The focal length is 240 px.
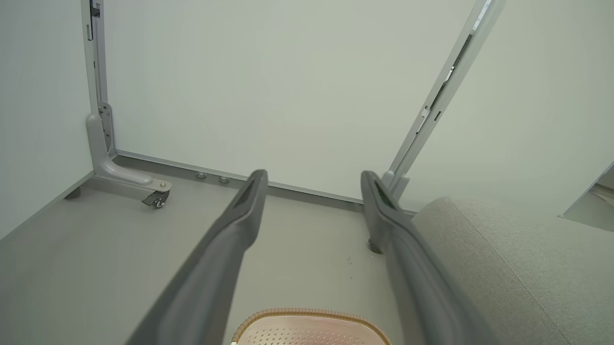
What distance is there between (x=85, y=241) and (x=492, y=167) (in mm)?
1358

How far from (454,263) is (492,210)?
18.8 centimetres

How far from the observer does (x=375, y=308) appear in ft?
2.141

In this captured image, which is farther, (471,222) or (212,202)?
(212,202)

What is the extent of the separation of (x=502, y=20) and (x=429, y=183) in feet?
1.886

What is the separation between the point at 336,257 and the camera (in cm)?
77.0

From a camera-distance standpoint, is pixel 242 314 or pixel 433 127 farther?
pixel 433 127

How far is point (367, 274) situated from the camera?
0.748 meters

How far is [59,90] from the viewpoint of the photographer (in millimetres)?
482

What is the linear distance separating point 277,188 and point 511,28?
0.943m

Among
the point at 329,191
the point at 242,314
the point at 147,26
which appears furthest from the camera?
the point at 329,191

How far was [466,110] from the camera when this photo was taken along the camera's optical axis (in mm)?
790

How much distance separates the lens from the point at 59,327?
0.419 m

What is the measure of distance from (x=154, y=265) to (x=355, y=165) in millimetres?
681

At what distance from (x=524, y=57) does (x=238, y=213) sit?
3.322 ft

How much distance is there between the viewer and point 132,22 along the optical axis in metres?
0.594

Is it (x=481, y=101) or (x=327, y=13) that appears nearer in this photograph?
(x=327, y=13)

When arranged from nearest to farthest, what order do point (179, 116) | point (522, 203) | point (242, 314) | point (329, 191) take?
point (242, 314) < point (179, 116) < point (329, 191) < point (522, 203)

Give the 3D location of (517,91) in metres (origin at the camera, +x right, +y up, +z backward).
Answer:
(0.708, 0.248, -0.765)

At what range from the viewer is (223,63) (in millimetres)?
665

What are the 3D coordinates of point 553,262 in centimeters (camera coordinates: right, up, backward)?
(49.4, -19.7, -44.4)

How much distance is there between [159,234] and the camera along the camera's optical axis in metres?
0.655

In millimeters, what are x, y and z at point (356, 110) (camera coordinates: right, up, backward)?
(161, 177, -767)
